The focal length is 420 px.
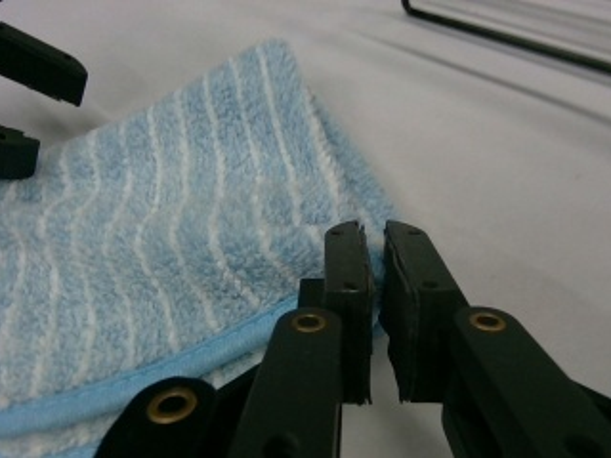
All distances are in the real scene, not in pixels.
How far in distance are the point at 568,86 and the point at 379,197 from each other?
3.74 inches

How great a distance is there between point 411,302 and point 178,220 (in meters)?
0.113

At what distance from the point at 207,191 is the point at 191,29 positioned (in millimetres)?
158

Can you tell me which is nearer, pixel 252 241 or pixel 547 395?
pixel 547 395

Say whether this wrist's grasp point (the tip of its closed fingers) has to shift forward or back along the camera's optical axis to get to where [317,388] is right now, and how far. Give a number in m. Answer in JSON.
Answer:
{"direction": "back", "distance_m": 0.056}

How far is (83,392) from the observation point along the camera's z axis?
0.120 m

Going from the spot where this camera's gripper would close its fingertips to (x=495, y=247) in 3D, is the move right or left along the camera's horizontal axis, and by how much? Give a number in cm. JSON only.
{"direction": "right", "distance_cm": 4.8}

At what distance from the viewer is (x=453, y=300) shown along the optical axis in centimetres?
7.4

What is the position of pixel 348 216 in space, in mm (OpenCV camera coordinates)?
(15, -4, 139)

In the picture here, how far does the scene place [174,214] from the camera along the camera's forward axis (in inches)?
6.60

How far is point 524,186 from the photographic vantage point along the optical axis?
0.146 metres

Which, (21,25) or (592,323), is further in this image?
(21,25)

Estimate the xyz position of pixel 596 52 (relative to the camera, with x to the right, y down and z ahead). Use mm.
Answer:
(127, -77, 171)

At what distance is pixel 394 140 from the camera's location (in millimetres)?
175

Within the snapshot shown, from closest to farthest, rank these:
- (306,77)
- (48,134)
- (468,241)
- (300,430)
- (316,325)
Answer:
(300,430)
(316,325)
(468,241)
(306,77)
(48,134)

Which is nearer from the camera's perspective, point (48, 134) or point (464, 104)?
point (464, 104)

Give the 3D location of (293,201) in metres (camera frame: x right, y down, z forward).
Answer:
(-0.004, -0.010, 0.148)

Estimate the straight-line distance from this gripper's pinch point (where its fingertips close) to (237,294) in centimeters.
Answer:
4.4

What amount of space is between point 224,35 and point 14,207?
0.151m

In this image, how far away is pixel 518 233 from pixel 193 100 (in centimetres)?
14.8

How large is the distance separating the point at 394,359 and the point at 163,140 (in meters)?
0.150

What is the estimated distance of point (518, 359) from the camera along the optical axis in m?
0.058

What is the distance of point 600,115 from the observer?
0.154 meters

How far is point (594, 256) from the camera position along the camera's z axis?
0.413 ft

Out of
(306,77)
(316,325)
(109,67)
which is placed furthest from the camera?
(109,67)

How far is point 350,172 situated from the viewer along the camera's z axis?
0.165 metres

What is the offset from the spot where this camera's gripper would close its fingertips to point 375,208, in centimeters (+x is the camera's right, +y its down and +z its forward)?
(0.9, -1.4, 4.0)
